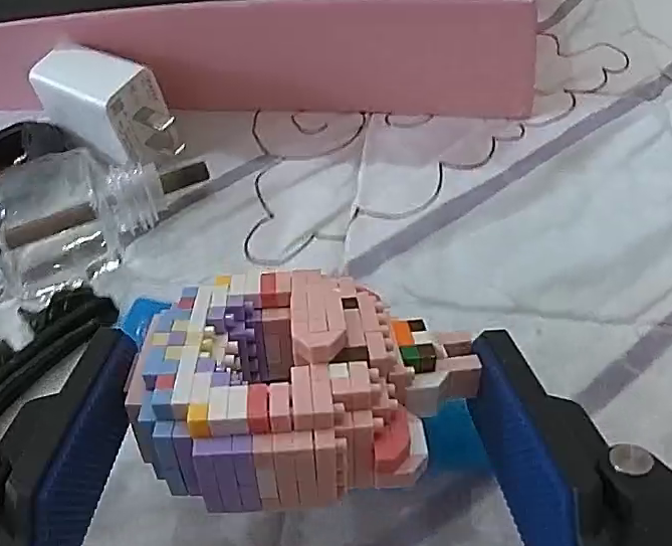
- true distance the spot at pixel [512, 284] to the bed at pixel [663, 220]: 0.05 metres
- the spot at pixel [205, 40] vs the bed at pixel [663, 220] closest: the bed at pixel [663, 220]
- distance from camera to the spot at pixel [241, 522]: 0.13 metres
